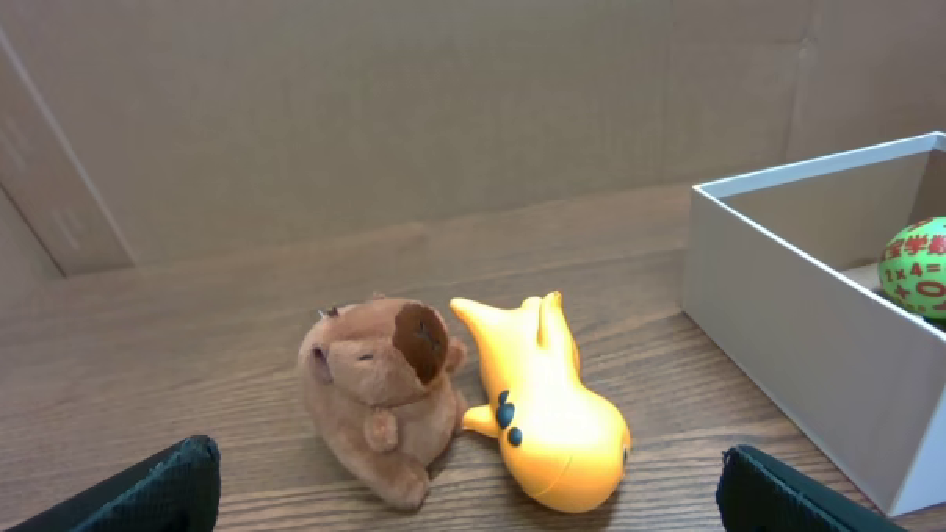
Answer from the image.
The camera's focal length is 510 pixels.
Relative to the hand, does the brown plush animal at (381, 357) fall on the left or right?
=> left
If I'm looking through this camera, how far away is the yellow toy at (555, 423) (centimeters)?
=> 23.8
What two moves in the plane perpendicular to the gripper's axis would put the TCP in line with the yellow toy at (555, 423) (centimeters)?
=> 3.8 to the right, 9.1 down
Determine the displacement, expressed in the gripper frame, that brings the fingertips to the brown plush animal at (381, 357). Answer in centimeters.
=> 4.5 to the left, 6.8 down, 13.4 forward
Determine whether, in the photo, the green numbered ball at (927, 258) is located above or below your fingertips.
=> above
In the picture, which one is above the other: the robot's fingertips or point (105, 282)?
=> point (105, 282)
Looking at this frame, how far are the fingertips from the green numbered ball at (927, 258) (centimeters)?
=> 35.8
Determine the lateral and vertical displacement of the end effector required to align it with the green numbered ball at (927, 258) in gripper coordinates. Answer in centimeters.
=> 28.0 to the right, 5.1 down
